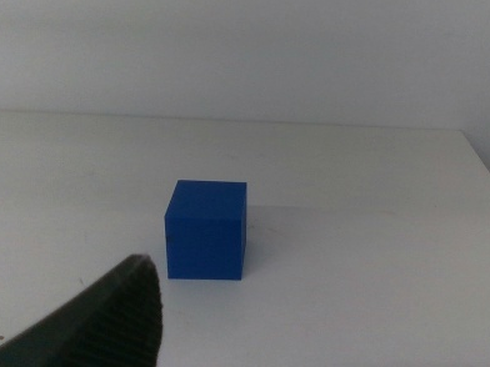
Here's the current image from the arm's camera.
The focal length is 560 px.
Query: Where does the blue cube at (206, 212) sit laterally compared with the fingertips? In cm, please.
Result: left: 7.1
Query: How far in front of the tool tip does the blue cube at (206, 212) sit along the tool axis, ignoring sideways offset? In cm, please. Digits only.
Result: 23.6
